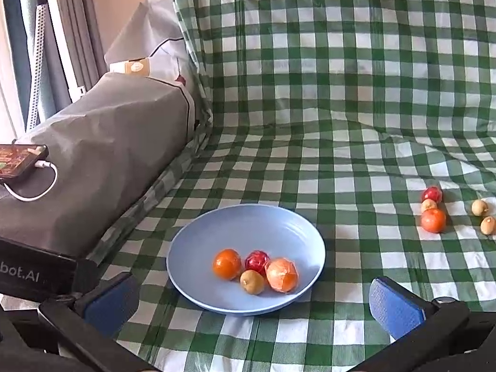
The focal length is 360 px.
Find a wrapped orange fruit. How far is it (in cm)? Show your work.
Pixel: (283, 275)
Opposite edges: (266, 279), (298, 272)
Span in pixels = √((298 − 266)² + (279 − 272)²) = 33 px
Real span ≈ 3.7 cm
Distance = focal length × real span ÷ span in pixels = 360 × 3.7 ÷ 33 = 40.4 cm
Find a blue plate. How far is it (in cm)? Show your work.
Pixel: (207, 236)
Opposite edges: (166, 259), (325, 259)
Span in pixels = 325 − 166 = 159 px
Real span ≈ 19.5 cm
Distance = focal length × real span ÷ span in pixels = 360 × 19.5 ÷ 159 = 44.2 cm
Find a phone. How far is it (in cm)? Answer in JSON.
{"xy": [0, 160], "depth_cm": 38.8}
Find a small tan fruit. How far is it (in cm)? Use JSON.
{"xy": [252, 282], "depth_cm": 39.7}
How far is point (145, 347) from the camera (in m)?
0.35
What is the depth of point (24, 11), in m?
0.75
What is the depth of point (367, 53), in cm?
68.3
